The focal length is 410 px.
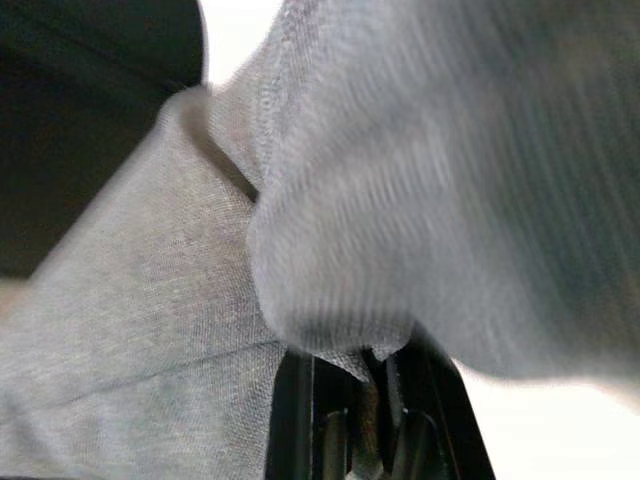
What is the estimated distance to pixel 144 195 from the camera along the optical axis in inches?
4.28

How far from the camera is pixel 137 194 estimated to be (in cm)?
11.0

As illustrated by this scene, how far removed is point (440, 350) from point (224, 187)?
6.1 cm

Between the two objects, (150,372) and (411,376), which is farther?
(150,372)

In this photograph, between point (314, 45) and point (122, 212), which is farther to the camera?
point (122, 212)

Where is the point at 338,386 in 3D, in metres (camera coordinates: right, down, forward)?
(0.003, 0.026, 0.069)

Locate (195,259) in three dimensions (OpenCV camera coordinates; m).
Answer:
(-0.030, 0.006, 0.098)

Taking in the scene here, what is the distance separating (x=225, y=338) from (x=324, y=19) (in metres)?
0.07

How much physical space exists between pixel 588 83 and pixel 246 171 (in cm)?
7.0

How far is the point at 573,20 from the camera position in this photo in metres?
0.07

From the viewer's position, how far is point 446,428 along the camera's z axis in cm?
6.4

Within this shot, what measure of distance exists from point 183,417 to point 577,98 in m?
0.11

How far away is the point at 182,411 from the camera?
10.4 centimetres

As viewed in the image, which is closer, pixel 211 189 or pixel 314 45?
pixel 314 45

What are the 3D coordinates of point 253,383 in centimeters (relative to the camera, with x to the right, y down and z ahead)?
(-1.5, 3.3, 8.9)

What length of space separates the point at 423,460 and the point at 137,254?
0.273ft

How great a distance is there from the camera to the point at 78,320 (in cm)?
11.7

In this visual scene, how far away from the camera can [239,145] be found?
0.313 feet

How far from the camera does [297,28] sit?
0.212 feet

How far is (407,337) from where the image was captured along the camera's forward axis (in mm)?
72
